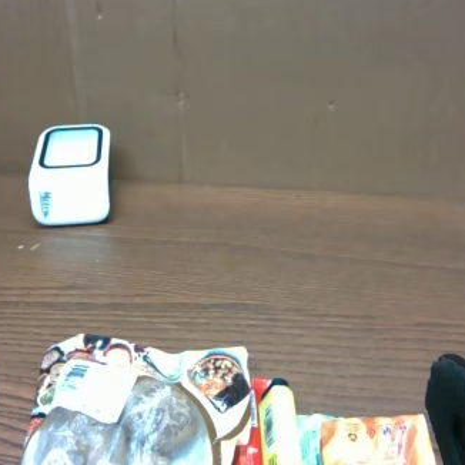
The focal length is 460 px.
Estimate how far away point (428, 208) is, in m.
0.568
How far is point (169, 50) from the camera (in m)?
0.582
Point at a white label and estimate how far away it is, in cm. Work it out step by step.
Position in the image: (96, 384)
Opposite edges: (86, 414), (102, 364)
Size in pixels = √((102 - 86)² + (414 - 364)²) = 52 px
Physical size ≈ 3.3 cm
Distance = focal length × physical size / size in pixels = 460 × 3.3 / 52 = 29.2 cm
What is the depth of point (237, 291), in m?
0.425
